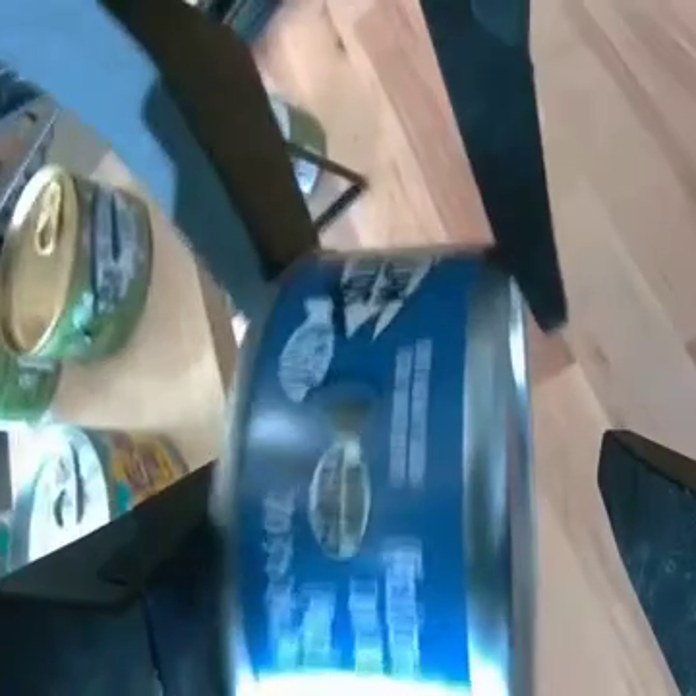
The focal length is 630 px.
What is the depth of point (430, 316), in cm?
7.7
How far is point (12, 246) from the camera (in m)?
0.288
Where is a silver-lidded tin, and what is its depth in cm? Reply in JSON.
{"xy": [372, 505], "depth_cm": 7.0}
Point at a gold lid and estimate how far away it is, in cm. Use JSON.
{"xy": [39, 240], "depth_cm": 26.8}
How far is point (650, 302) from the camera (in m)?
0.274
